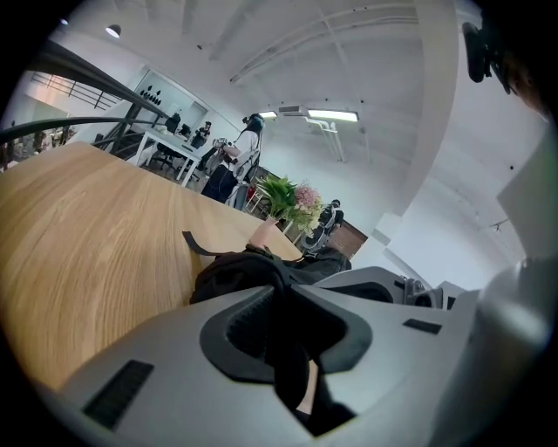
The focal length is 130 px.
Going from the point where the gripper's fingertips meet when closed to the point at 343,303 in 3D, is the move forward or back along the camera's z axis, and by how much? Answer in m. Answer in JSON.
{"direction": "back", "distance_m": 0.043}

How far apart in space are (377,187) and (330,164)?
1.458 m

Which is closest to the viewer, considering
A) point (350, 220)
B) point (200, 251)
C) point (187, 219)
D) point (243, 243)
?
point (200, 251)

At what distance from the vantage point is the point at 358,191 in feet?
9.410

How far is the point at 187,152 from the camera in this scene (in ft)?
4.433

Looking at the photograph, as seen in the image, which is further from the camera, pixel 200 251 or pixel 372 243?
pixel 372 243

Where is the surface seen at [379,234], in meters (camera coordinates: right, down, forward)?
(1.979, 0.242, 2.241)

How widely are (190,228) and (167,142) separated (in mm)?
1601

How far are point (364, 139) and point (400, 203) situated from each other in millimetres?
1700

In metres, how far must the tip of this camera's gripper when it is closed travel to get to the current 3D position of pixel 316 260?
0.282

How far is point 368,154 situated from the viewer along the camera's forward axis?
2.553 metres

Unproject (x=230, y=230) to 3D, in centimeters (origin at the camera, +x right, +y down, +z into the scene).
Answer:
(-18.4, 3.2, 47.4)

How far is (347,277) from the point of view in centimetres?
12.8

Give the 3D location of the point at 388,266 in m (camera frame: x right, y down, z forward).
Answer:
(2.161, 0.887, 2.112)

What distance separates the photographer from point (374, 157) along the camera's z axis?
2.685 meters

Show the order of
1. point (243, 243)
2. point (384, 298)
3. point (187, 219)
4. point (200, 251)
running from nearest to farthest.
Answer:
point (384, 298) < point (200, 251) < point (187, 219) < point (243, 243)

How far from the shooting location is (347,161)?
10.337ft

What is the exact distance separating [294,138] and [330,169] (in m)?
2.149

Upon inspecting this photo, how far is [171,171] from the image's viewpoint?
2.329 m

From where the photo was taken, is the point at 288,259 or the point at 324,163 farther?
the point at 324,163

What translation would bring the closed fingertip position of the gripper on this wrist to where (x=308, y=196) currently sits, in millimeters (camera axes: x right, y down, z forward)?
(79, -131, 285)

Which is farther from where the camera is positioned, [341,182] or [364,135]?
[341,182]

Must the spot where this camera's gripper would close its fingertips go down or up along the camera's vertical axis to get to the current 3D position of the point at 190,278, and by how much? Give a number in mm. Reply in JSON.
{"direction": "down", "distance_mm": 53}

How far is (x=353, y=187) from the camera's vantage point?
2963 mm

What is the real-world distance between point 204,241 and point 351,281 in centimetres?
34.8

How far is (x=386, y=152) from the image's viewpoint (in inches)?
90.09

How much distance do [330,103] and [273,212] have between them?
11.240ft
